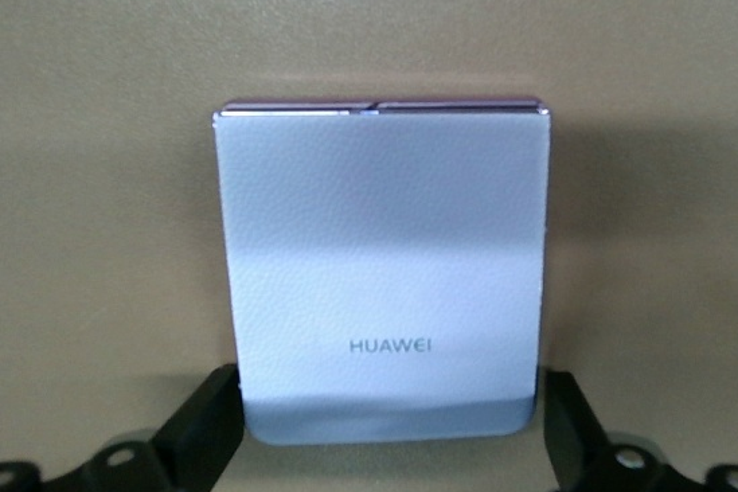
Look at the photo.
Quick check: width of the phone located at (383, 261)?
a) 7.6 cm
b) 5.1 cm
a
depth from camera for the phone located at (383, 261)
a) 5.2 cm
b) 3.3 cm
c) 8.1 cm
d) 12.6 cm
d
